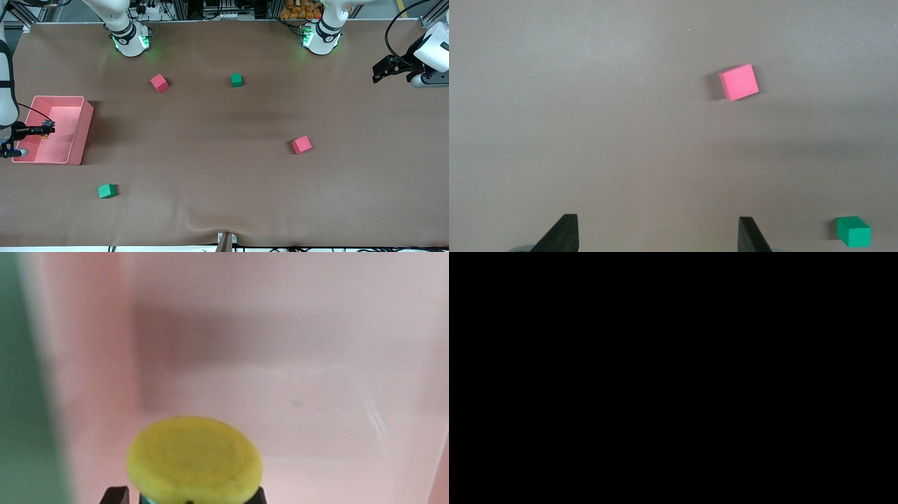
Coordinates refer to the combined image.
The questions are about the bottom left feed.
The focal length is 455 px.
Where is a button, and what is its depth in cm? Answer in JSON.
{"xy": [193, 473], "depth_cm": 12.9}
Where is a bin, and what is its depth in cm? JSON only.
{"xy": [82, 445], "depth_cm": 23.5}
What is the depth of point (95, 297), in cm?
24.2
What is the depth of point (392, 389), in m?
0.307
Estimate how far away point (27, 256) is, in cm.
28.7
